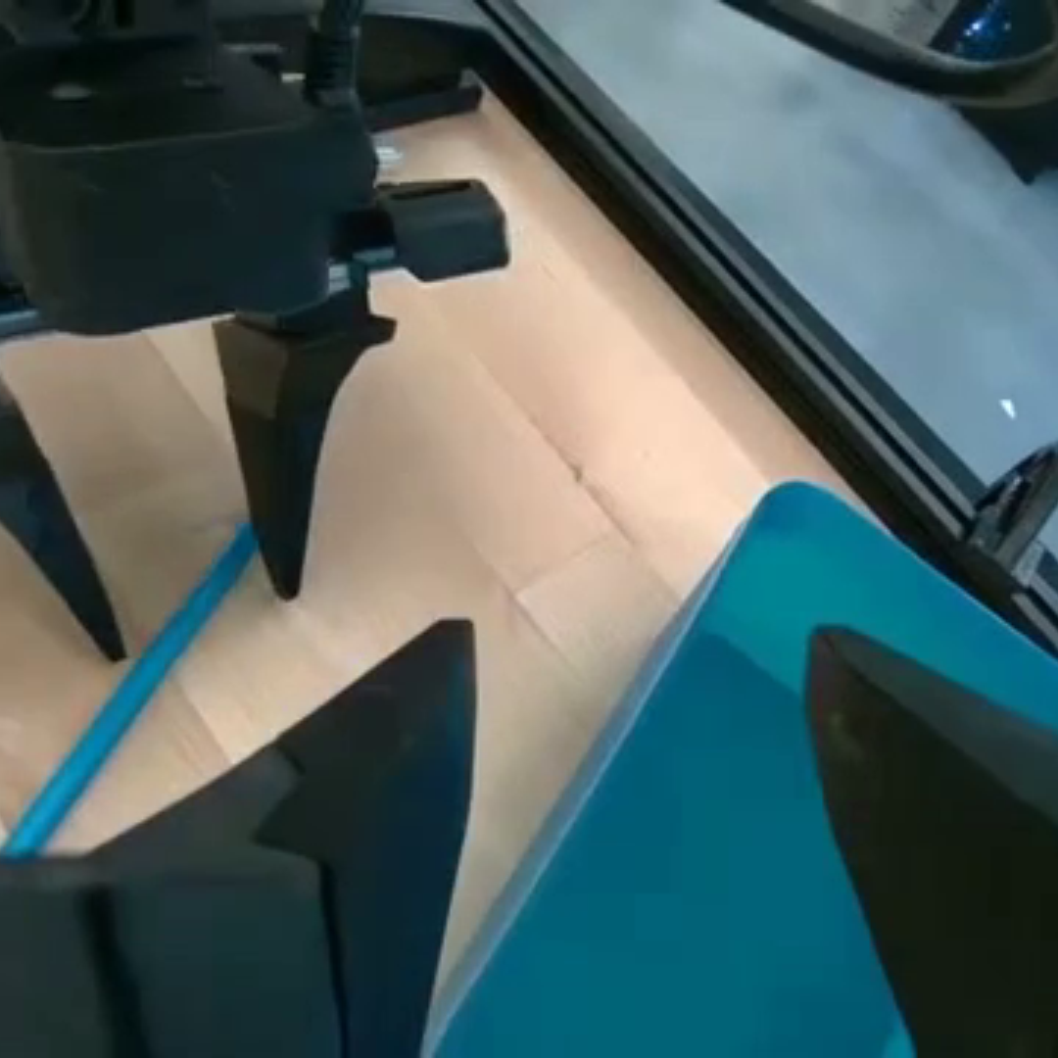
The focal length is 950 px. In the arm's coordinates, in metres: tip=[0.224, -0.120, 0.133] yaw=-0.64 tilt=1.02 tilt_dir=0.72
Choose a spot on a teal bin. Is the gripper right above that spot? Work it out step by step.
Teal bin: at (674, 941)
Where the gripper would land: (390, 944)
Offset right in the picture: about 0.072 m
Offset up in the picture: about 0.005 m
Picture right, in the arm's axes = (cos(yaw), sin(yaw)) = (cos(-0.64), sin(-0.64)) = (0.802, -0.597)
Picture up, in the arm's axes = (-sin(yaw), cos(yaw)) = (0.597, 0.802)
Move = offset right * picture right + offset up * picture up = 0.072 * (0.802, -0.597) + 0.005 * (0.597, 0.802) = (0.061, -0.039) m
Target = tip + move = (0.224, -0.120) + (0.061, -0.039) = (0.285, -0.159) m
Distance to move = sqrt(0.061^2 + (-0.039)^2) = 0.072 m
Lined up (within 0.02 m)? 0.072 >= 0.02, so no
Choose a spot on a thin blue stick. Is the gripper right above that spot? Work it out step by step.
Thin blue stick: at (74, 777)
Where the gripper would land: (390, 944)
Offset right in the picture: about -0.075 m
Offset up in the picture: about 0.028 m
Picture right, in the arm's axes = (cos(yaw), sin(yaw)) = (cos(-0.64), sin(-0.64)) = (0.802, -0.597)
Picture up, in the arm's axes = (-sin(yaw), cos(yaw)) = (0.597, 0.802)
Move = offset right * picture right + offset up * picture up = -0.075 * (0.802, -0.597) + 0.028 * (0.597, 0.802) = (-0.043, 0.067) m
Target = tip + move = (0.224, -0.120) + (-0.043, 0.067) = (0.181, -0.053) m
Distance to move = sqrt((-0.043)^2 + 0.067^2) = 0.080 m
Lined up (within 0.02 m)? 0.080 >= 0.02, so no
